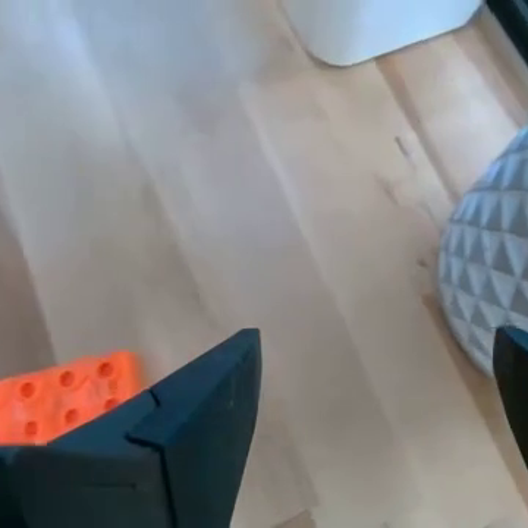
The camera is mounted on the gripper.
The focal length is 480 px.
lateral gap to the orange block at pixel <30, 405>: Left: 0.140 meters.
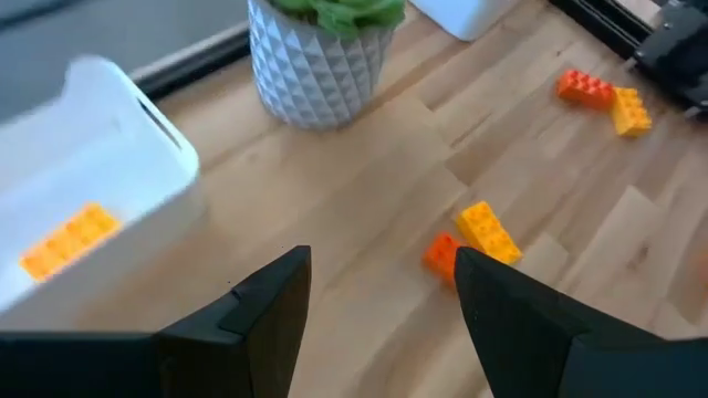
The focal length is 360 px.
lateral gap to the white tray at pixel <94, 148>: Left: 0.249 meters.
